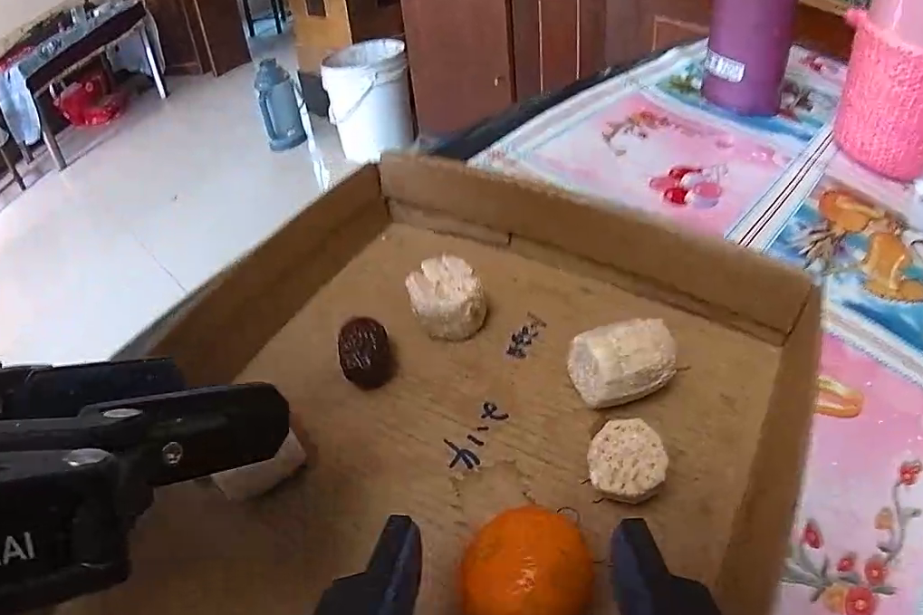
Operator: From the camera's view, is it untrue that the orange @ [528, 574] is not to the right of the dark date @ [365, 352]?
Robot: yes
Operator: Were the dark date @ [365, 352] swapped with the orange @ [528, 574], would the dark date @ [365, 352] move toward the right side of the frame?
Robot: yes
Operator: In a camera frame with z pointing forward, is the z-offset from the dark date @ [365, 352] to the orange @ [528, 574] positive or negative?
Robot: negative
